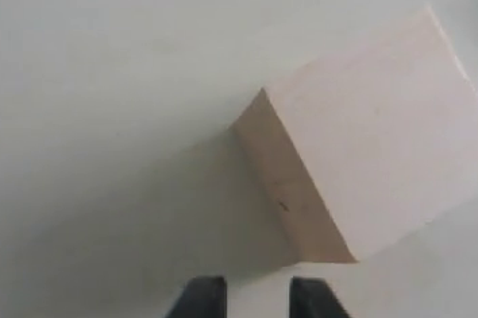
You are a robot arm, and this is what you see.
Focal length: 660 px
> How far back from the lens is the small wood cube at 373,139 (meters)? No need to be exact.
0.26
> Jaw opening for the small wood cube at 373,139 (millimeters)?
99
